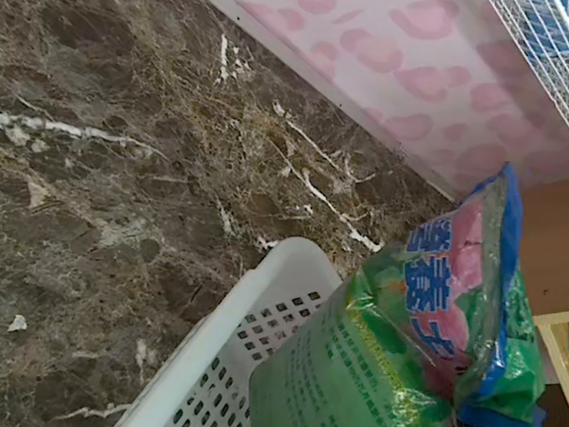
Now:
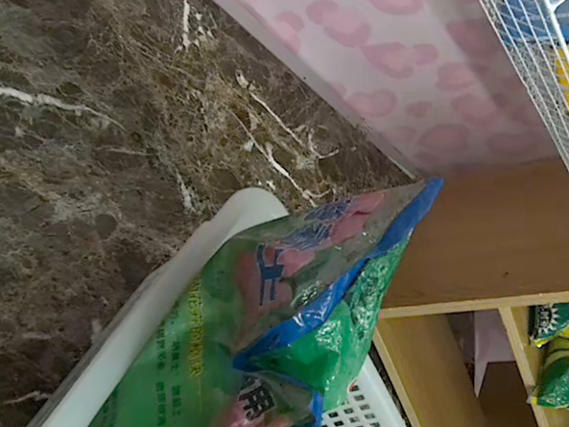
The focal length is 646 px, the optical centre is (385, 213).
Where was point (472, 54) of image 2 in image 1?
[504, 74]
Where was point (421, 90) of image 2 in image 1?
[456, 112]
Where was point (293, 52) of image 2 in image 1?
[328, 80]
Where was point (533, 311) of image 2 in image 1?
out of view
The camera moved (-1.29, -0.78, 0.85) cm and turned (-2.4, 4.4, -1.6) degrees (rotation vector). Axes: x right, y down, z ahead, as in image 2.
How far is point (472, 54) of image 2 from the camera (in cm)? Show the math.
In image 1: (504, 74)
Lens distortion: small, but non-square pixels can throw off triangulation
Estimated depth ~ 68.3 cm
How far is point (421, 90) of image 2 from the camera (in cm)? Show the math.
In image 1: (456, 112)
Lens distortion: small, but non-square pixels can throw off triangulation
Estimated depth ~ 74.6 cm
